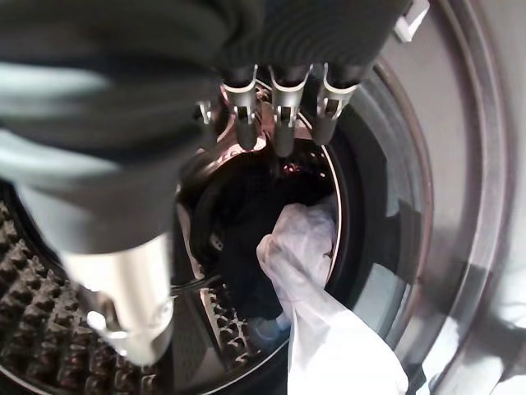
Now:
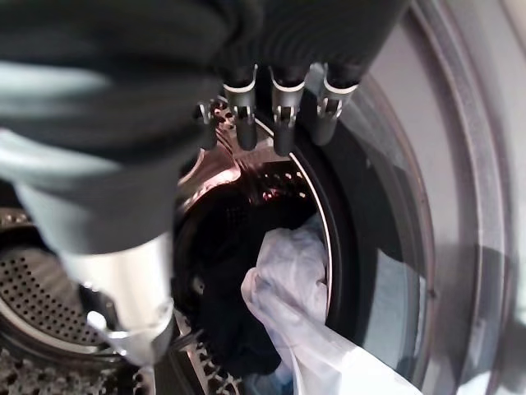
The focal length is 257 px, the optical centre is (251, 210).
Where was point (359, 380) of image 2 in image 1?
[344, 335]
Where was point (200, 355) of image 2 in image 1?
[211, 298]
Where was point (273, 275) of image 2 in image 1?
[286, 243]
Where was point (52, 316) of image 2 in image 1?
hidden
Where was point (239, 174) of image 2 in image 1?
[264, 145]
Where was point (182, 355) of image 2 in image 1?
[196, 295]
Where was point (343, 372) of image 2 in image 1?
[332, 326]
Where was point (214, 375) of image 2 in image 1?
[221, 316]
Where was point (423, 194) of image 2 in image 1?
[430, 197]
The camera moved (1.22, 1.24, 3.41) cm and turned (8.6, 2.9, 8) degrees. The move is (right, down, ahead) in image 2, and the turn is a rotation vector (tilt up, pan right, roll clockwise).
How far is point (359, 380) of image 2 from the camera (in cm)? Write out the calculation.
Same point in image 1: (344, 335)
Lens distortion: small
Corrected for the turn = (344, 335) rotated by (-8.6, -2.9, -8) degrees = (357, 369)
Parallax in y = 369 - 380 = -11 px
Pixels from centre = 369 - 210 = 159 px
Depth = (focal length · move down - pixels from centre · move ahead) / parallax = (257 · 1.24 - 159 · 3.41) / (-11) = (318.68 - 542.19) / (-11) = -223.51 / (-11) = 20.3 cm
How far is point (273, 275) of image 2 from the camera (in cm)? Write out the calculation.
Same point in image 1: (286, 243)
Lens distortion: small
Corrected for the turn = (286, 243) rotated by (-8.6, -2.9, -8) degrees = (281, 278)
Parallax in x = 281 - 273 = 8 px, too small to triangulate
Depth by eye ≈ 26.6 cm
